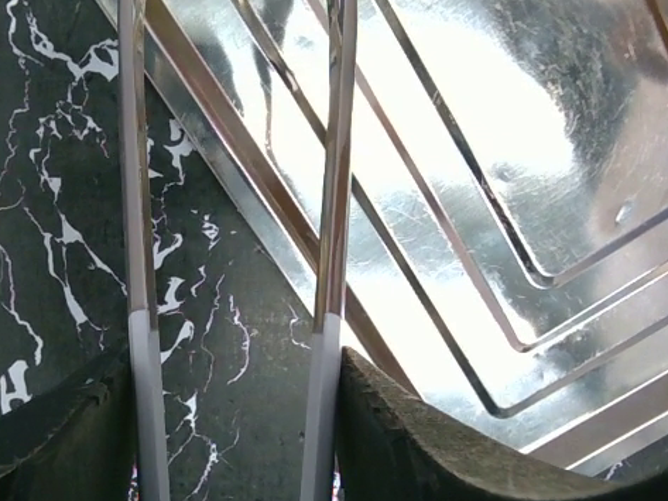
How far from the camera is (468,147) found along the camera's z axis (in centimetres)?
25.3

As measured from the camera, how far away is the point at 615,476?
0.997 ft

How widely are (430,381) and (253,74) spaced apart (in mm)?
150

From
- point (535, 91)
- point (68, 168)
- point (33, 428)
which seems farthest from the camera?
point (535, 91)

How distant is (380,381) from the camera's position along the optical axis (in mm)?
116

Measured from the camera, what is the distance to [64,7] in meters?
0.214

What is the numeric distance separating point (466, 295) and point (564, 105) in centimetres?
8.4

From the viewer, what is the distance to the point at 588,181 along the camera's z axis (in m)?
0.265

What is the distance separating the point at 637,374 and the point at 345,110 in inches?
8.28

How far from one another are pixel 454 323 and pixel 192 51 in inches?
6.06

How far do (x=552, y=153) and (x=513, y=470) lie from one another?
0.205 m

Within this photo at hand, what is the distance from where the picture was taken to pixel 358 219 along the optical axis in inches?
9.91

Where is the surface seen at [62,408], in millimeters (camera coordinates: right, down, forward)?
(-44, 25, 92)

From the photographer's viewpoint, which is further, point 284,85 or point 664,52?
point 664,52

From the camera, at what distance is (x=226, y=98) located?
231 millimetres

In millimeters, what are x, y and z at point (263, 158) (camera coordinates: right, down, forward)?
(-28, -35, 238)

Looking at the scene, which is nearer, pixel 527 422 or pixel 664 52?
pixel 664 52

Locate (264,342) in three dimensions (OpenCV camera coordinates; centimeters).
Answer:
(-3.0, 3.9, 25.8)

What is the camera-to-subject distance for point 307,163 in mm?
243

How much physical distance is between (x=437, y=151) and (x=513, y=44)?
48 mm

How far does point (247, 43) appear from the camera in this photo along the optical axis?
0.751ft

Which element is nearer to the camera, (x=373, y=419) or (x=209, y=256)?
(x=373, y=419)

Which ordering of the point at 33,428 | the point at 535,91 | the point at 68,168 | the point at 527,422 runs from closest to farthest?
the point at 33,428 → the point at 68,168 → the point at 535,91 → the point at 527,422
